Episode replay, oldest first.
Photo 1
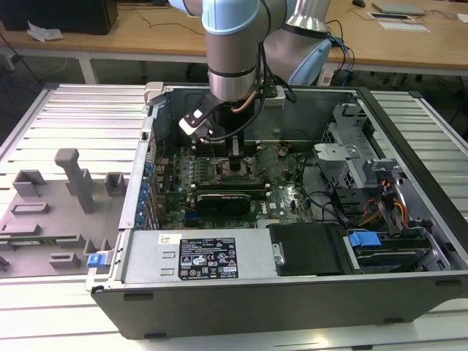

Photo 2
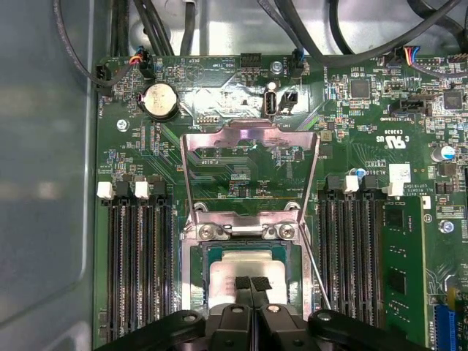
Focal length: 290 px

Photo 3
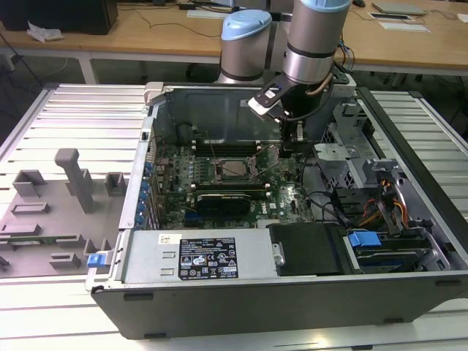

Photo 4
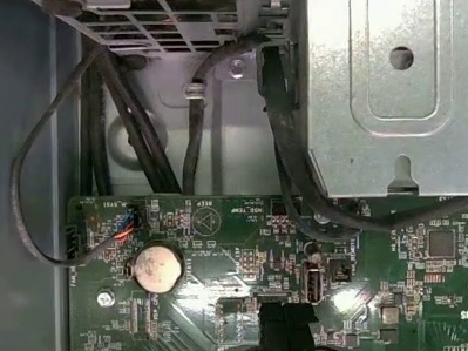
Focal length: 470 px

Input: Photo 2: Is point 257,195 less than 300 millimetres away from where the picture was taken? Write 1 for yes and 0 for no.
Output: 1
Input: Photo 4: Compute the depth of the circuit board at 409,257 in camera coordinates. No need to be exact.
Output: Approximately 202 millimetres.
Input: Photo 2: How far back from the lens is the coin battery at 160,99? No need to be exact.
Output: 172 millimetres from the camera.
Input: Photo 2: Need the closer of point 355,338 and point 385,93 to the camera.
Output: It's point 355,338.
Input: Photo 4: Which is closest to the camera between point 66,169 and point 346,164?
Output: Point 346,164 is nearer.
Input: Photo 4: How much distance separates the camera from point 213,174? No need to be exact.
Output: That's 216 millimetres.
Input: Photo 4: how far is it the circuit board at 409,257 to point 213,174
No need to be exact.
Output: That's roughly 94 millimetres.
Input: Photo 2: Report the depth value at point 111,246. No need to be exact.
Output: Approximately 169 millimetres.
